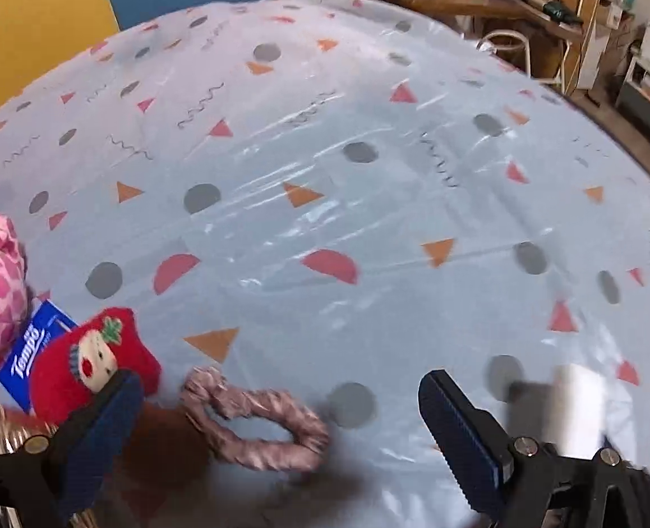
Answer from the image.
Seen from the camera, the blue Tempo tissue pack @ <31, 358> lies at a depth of 15.5 centimetres.
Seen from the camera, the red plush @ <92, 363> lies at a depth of 15.2 centimetres.
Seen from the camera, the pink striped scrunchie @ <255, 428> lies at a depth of 17.5 centimetres.
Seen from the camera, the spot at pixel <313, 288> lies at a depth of 22.5 centimetres.
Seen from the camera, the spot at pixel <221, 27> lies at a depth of 36.1 centimetres.
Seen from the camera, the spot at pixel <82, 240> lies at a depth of 24.3 centimetres.
